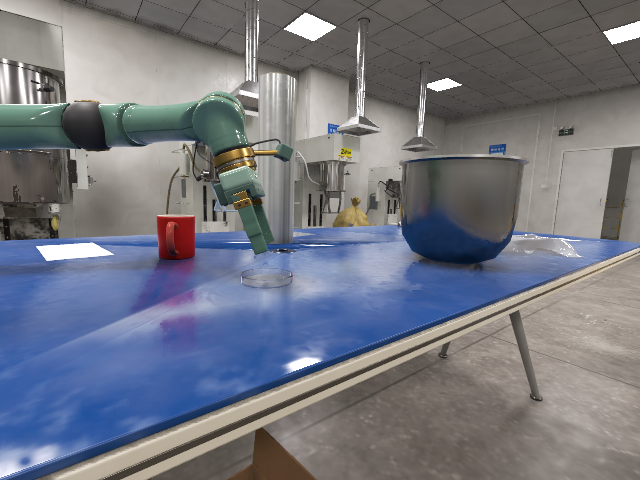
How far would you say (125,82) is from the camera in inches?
189.95

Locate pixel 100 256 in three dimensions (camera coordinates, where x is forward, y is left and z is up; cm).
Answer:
(71.5, 49.3, -3.7)

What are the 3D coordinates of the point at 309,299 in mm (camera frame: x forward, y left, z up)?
(462, 15, -86)

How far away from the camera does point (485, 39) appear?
5008 mm

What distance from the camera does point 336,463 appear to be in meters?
1.12

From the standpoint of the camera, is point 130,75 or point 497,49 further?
point 497,49

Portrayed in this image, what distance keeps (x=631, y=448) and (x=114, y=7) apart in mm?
6620

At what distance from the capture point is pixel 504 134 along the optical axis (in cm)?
863.7

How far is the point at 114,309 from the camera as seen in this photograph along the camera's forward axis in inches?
15.67

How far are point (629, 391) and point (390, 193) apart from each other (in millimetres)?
5504

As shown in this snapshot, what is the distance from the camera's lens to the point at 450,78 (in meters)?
6.65

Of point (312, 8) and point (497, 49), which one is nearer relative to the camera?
point (312, 8)

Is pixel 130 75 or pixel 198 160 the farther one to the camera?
pixel 130 75

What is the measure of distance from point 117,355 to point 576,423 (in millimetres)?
1816

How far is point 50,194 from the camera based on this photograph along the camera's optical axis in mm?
2779

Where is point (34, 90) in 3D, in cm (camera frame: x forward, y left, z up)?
(263.1, 236.0, 123.6)

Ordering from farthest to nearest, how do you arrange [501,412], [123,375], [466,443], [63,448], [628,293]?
1. [628,293]
2. [501,412]
3. [466,443]
4. [123,375]
5. [63,448]

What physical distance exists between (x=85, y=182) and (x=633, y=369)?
468.0 cm

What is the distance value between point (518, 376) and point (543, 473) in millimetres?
692

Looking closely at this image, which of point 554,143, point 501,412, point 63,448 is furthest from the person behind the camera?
point 554,143

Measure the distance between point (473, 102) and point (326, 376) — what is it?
31.304 ft

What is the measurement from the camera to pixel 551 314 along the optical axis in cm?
272.8

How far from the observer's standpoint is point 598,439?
128.0 centimetres
